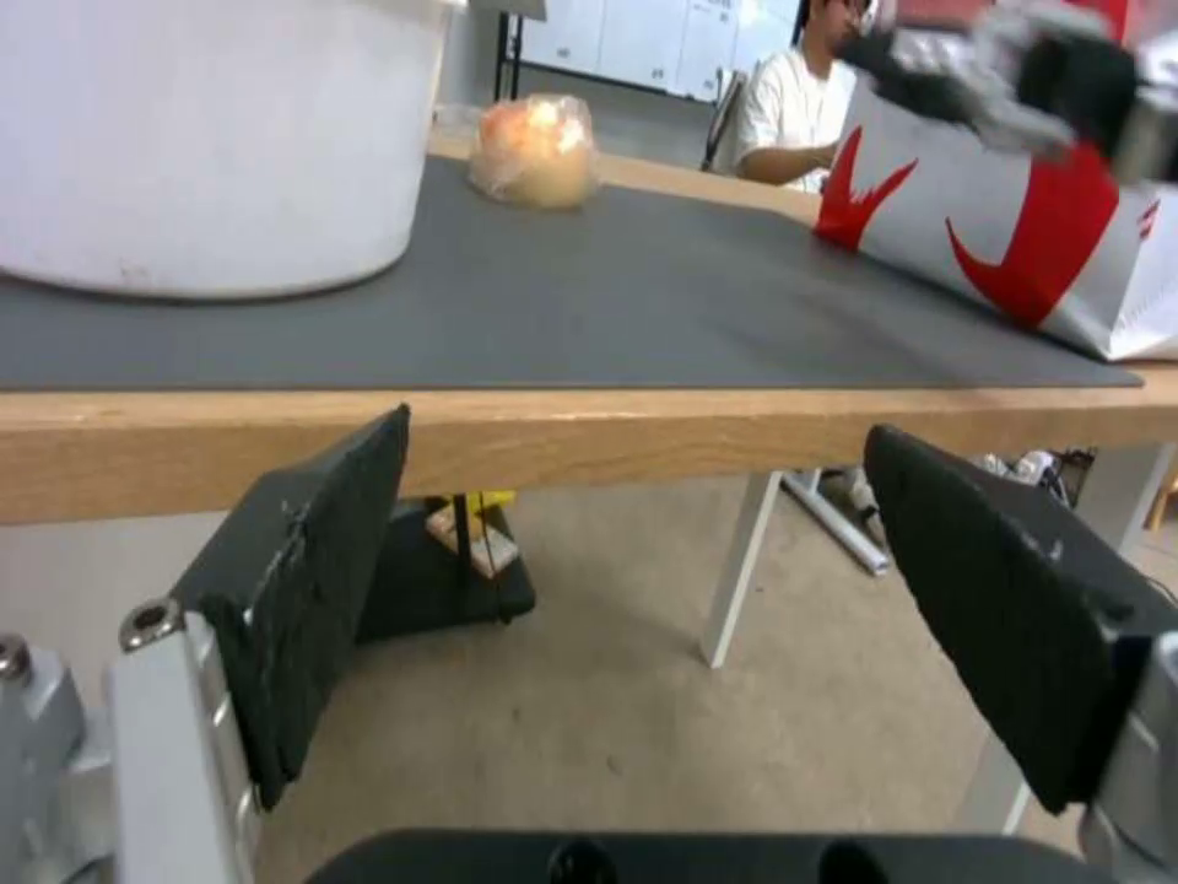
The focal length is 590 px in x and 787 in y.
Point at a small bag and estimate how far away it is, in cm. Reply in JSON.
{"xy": [536, 152], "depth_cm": 43.9}
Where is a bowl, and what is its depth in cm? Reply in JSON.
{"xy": [207, 134], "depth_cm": 18.8}
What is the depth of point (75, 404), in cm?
15.9
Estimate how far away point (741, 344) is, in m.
0.308
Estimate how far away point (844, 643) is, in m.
1.487
